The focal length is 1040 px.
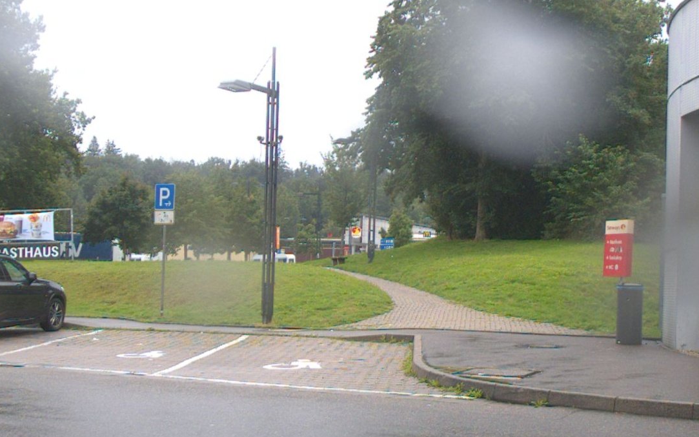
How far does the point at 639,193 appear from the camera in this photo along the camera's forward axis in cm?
4148

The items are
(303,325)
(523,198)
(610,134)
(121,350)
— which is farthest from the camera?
(523,198)

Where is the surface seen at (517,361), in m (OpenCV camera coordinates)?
(2.33, 1.89, 14.38)

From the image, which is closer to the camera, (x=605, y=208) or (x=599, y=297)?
(x=599, y=297)

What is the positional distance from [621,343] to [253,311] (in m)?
10.5

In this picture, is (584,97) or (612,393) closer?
(612,393)

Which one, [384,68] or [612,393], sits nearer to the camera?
[612,393]

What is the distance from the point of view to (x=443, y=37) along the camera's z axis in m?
42.8

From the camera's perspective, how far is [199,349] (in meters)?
18.3

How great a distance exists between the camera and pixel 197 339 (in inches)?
798

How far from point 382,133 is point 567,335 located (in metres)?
27.7

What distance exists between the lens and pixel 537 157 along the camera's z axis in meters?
49.4

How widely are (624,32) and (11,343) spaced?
29.7m

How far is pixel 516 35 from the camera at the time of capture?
41.9 metres

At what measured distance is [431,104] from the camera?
41.9 m

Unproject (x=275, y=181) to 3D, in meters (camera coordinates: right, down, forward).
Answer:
(-1.65, -0.79, 23.34)

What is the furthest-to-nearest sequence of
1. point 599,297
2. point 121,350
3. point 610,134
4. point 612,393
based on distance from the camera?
point 610,134, point 599,297, point 121,350, point 612,393

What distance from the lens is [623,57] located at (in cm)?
4266

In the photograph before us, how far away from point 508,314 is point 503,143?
92.2 feet

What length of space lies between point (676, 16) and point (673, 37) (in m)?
0.41

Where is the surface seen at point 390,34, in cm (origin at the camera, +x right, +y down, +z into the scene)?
(165, -699, 4180)

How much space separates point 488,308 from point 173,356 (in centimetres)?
963

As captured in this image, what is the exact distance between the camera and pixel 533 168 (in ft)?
163
